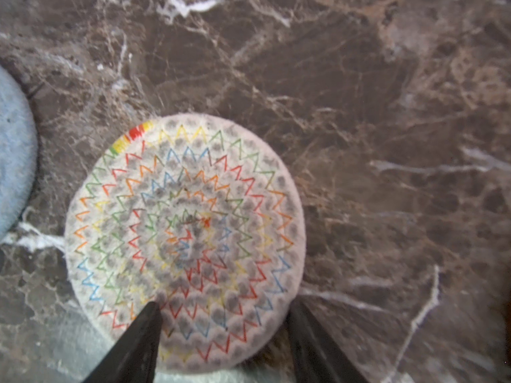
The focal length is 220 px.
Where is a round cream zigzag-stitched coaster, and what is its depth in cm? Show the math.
Position in the image: (186, 223)
Edge pixels: (88, 177), (289, 302)
Apparent size = √((289 - 88)² + (302 - 177)²) = 237 px
Real size ≈ 10.1 cm
Distance = focal length · real size / apparent size = 220 · 10.1 / 237 = 9.4 cm
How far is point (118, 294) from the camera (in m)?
0.098
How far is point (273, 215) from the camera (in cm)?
9.3
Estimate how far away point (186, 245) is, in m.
0.096
